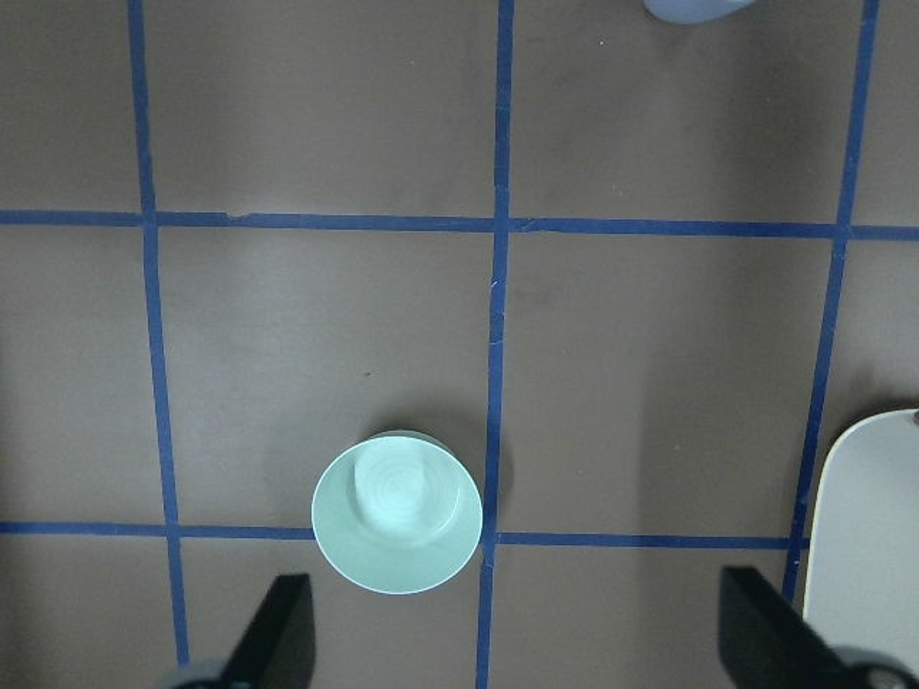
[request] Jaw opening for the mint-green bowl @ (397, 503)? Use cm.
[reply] 12
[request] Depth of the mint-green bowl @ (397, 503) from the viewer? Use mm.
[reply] 510
